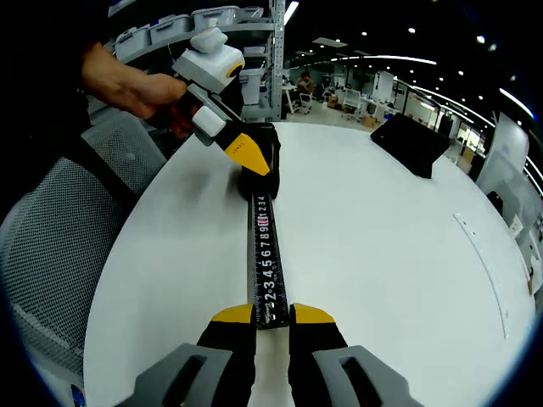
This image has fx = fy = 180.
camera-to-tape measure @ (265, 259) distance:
139 millimeters
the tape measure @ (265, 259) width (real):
25 millimeters
